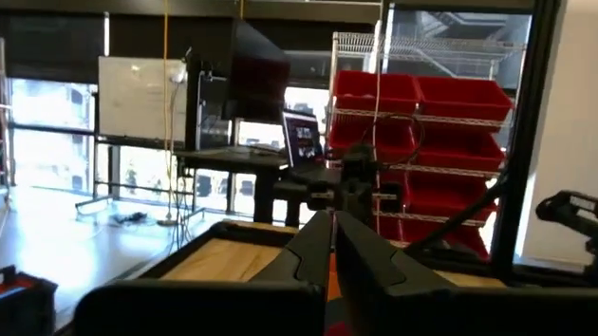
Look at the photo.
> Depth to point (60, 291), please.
189 centimeters.
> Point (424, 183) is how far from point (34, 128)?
430 centimeters.
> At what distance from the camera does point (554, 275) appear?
74 centimeters.
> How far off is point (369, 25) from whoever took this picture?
307 centimeters.
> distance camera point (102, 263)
229 centimeters.
